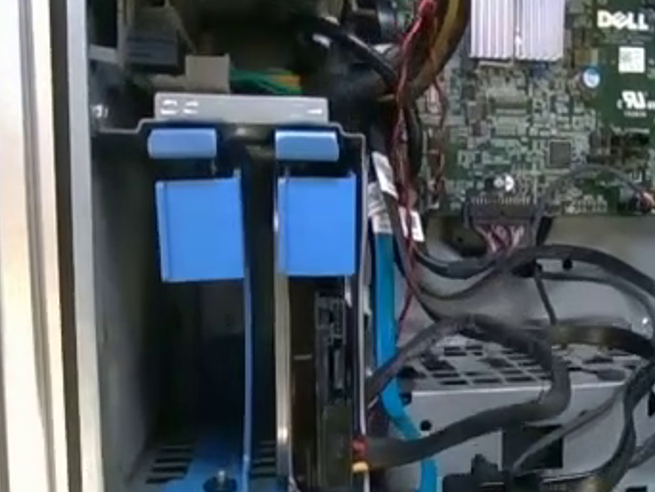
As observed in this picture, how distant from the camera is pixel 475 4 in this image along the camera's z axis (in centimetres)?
33.2

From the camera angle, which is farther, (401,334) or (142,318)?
(401,334)

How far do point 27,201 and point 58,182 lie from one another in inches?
6.86

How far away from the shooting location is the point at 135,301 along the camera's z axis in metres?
0.252

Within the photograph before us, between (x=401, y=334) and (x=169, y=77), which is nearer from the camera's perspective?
(x=169, y=77)

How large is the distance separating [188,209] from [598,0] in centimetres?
24.0

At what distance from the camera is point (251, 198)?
0.705ft

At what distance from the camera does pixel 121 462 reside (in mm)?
227

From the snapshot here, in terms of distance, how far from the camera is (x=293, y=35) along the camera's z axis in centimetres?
33.1

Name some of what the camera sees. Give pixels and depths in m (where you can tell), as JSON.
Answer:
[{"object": "black cables", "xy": [600, 337]}, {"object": "disk", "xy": [330, 380], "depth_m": 0.211}]

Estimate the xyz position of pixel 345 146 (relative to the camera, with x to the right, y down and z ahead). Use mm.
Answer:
(5, -26, 205)

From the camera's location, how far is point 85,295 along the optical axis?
7.42 inches

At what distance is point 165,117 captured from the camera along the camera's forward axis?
0.656 ft

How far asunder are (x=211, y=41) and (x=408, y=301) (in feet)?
0.461

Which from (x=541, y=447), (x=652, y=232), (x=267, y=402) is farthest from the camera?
(x=652, y=232)

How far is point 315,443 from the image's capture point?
0.213m

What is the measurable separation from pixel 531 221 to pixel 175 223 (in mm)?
195

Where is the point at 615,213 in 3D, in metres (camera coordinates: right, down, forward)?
(0.138, -0.016, 0.351)
